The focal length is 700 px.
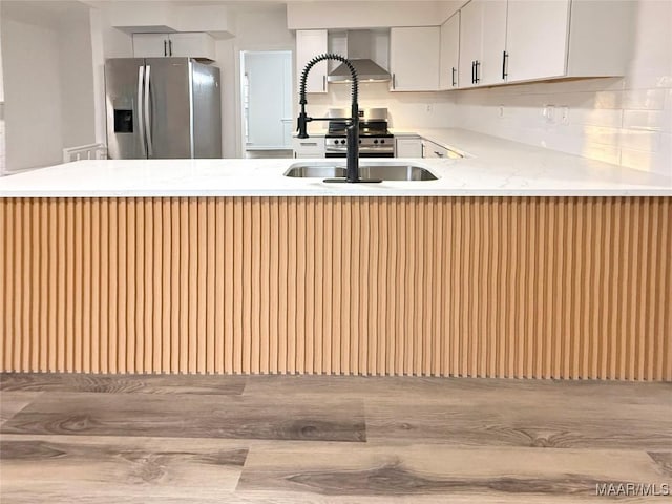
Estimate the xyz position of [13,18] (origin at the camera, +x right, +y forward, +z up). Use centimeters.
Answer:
(-314, 685, 227)

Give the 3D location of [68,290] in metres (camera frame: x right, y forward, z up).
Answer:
(-1.07, 2.82, -0.15)

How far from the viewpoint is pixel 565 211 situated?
8.83 feet

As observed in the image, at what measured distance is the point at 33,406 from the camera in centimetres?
257

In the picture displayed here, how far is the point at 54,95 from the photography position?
760cm

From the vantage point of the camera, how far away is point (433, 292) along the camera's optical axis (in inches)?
110

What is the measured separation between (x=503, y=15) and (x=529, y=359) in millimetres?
2396

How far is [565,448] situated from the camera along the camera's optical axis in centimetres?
224

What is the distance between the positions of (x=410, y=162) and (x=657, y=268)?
4.30 ft

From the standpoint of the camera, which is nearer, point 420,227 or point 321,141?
point 420,227

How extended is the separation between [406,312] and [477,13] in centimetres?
313

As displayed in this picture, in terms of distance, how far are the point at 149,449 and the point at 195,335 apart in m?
0.67

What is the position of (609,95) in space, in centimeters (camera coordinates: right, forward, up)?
(134, 346, 77)

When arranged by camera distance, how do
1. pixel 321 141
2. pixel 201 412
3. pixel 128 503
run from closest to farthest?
pixel 128 503, pixel 201 412, pixel 321 141

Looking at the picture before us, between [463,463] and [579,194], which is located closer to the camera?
[463,463]

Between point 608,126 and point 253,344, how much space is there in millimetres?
2051

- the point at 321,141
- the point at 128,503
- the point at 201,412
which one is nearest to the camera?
the point at 128,503

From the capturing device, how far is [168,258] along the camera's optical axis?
2.80 m

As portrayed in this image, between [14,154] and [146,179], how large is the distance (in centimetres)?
492

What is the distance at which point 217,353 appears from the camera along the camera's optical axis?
9.38 ft

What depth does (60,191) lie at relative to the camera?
8.65 ft

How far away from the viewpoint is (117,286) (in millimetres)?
2820

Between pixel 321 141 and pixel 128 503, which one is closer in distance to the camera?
pixel 128 503
